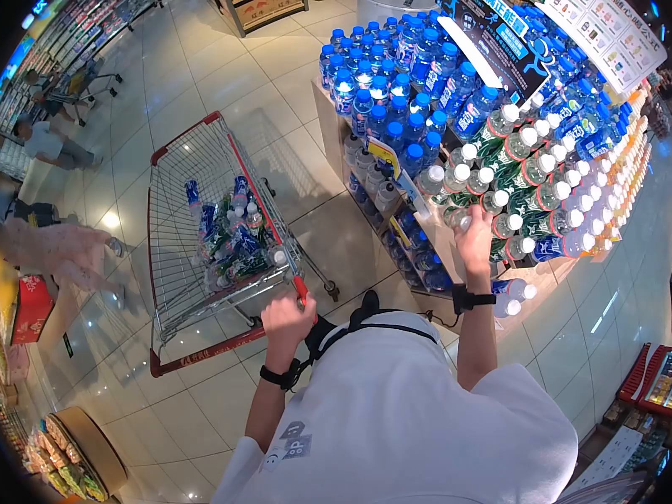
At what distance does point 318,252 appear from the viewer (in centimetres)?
152.6

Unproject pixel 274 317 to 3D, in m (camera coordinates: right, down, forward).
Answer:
(-0.122, 0.129, 0.492)

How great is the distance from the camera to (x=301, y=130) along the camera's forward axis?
1.581 meters

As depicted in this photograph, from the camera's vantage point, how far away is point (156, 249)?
77.8 cm

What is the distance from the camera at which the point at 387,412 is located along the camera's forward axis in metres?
0.261

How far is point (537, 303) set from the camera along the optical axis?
0.705 m

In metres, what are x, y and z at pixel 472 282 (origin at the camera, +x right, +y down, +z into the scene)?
(0.279, 0.064, 0.472)

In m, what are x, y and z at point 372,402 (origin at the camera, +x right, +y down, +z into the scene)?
(0.045, 0.191, 0.285)

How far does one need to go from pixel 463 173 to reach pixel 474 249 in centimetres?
20.3

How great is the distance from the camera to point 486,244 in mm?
492

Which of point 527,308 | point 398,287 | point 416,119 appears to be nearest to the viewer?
point 416,119

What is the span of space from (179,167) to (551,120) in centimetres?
141.1

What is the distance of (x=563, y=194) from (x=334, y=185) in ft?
4.252

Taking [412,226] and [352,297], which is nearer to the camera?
[412,226]

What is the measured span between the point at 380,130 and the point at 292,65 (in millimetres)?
1893

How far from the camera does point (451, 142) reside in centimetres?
68.6

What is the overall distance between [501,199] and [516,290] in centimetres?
24.2

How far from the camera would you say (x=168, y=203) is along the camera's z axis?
3.010ft

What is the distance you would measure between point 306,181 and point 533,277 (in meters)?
1.338

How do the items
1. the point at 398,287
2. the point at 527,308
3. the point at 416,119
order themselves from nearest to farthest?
1. the point at 416,119
2. the point at 527,308
3. the point at 398,287

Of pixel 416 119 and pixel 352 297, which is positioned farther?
pixel 352 297

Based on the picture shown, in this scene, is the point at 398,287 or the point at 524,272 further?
the point at 398,287

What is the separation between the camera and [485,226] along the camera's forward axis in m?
0.497
